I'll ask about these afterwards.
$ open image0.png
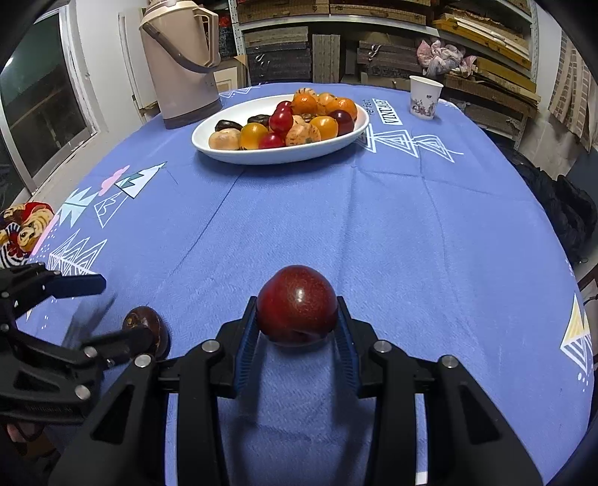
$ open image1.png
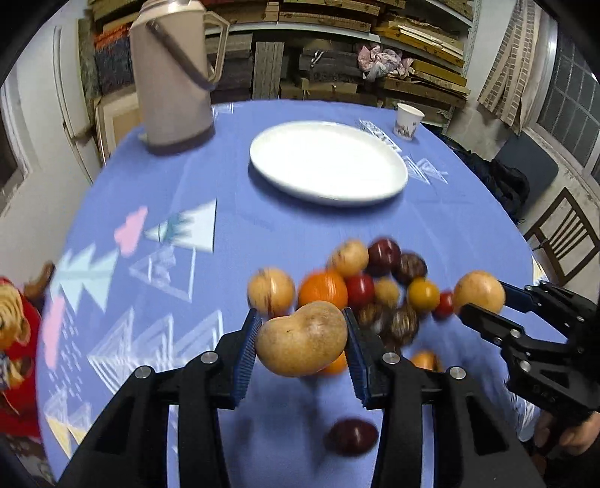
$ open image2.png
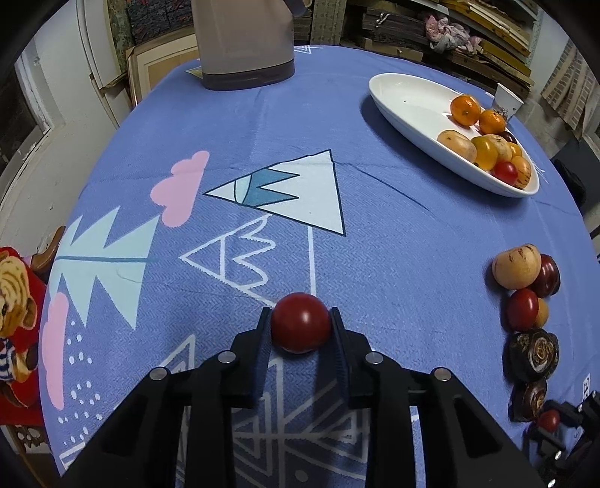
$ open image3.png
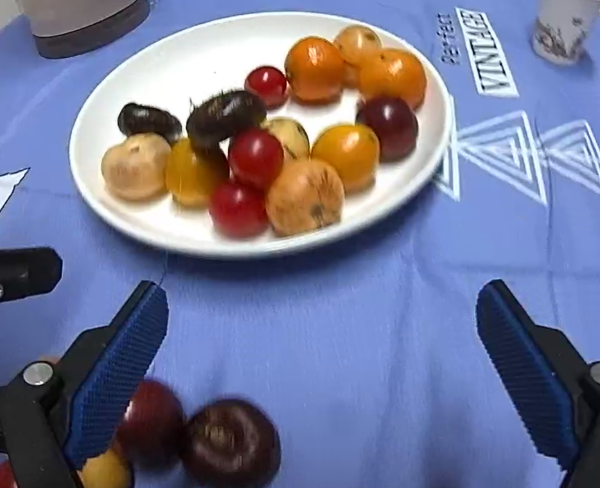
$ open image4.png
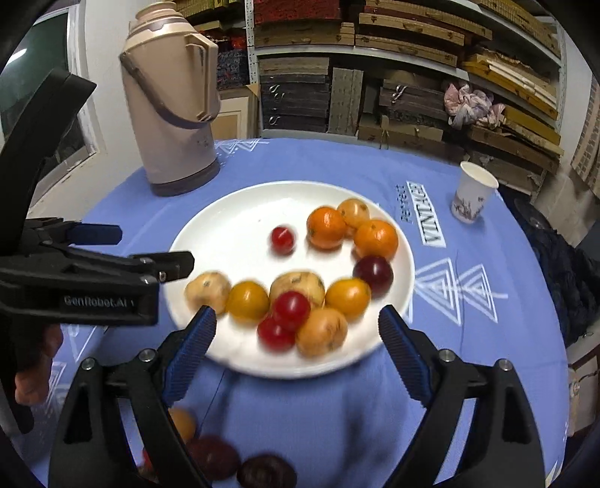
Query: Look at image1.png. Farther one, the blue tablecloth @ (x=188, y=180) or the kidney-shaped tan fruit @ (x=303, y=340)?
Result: The blue tablecloth
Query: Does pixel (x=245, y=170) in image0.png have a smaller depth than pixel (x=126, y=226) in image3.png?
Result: Nope
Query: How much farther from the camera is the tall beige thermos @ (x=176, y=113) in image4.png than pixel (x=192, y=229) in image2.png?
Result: 13.2 cm
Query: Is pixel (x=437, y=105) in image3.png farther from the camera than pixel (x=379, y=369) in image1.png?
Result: Yep
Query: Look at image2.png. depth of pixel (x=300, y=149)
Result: 19.5 cm
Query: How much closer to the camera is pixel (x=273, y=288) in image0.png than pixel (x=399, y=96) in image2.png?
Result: 14.9 cm
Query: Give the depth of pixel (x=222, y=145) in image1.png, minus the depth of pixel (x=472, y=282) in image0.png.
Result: 26.3 cm
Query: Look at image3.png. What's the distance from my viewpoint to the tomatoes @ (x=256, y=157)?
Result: 20.0 cm
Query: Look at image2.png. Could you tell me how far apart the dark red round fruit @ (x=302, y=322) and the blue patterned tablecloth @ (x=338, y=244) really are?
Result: 6.6 cm
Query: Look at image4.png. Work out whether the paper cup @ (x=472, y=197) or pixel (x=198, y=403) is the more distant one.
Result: The paper cup @ (x=472, y=197)
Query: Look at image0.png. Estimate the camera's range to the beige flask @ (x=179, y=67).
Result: 33.1 cm
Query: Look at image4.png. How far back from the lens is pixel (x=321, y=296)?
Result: 18.1 cm
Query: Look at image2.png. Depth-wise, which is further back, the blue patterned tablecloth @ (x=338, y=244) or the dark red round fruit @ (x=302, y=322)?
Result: The blue patterned tablecloth
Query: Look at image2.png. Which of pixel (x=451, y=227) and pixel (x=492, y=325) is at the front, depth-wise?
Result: Pixel (x=492, y=325)
